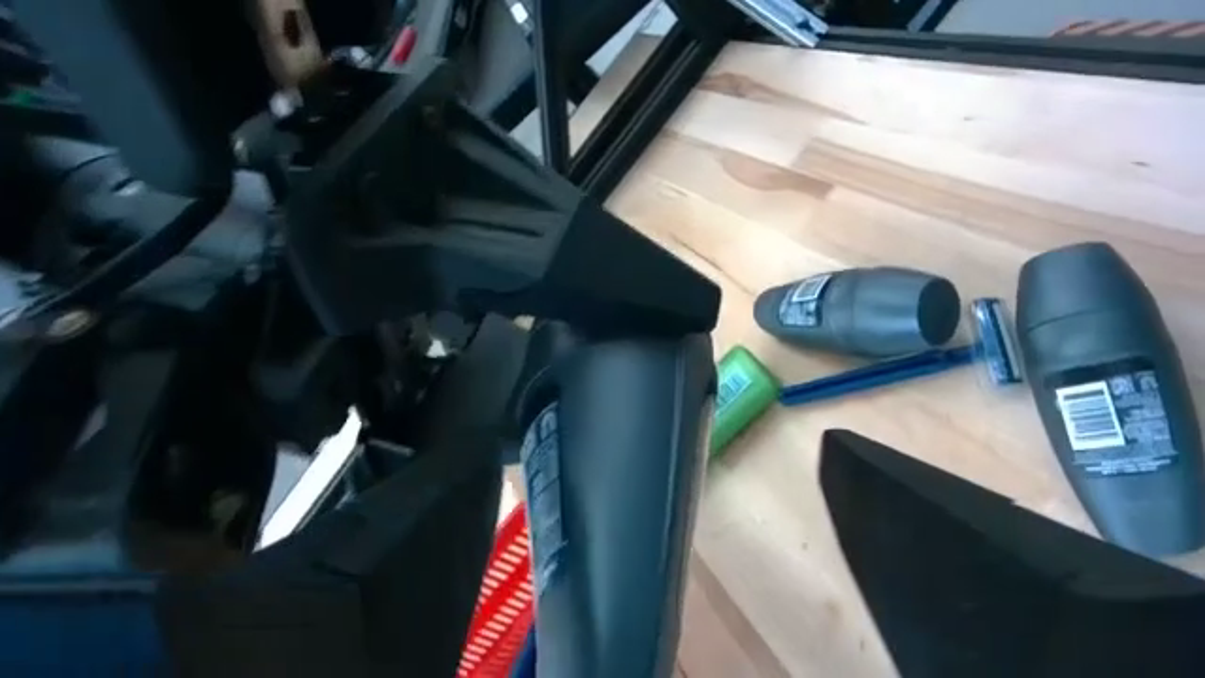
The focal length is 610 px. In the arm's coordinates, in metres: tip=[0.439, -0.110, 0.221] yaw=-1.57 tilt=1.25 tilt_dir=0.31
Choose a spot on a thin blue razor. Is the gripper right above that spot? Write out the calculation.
Thin blue razor: at (885, 373)
Going straight down, the gripper lands at: (663, 452)
Offset right in the image: about 0.003 m
Offset up in the image: about 0.137 m
Image right, in the arm's axes = (cos(yaw), sin(yaw)) = (cos(-1.57), sin(-1.57)) = (0.001, -1.000)
Image up, in the arm's axes = (-sin(yaw), cos(yaw)) = (1.000, 0.001)
Move = offset right * image right + offset up * image up = 0.003 * (0.001, -1.000) + 0.137 * (1.000, 0.001) = (0.137, -0.003) m
Goal = tip + move = (0.439, -0.110) + (0.137, -0.003) = (0.576, -0.113) m
Distance to move = sqrt(0.137^2 + (-0.003)^2) = 0.137 m
Lined up (within 0.02 m)? 0.137 >= 0.02, so no
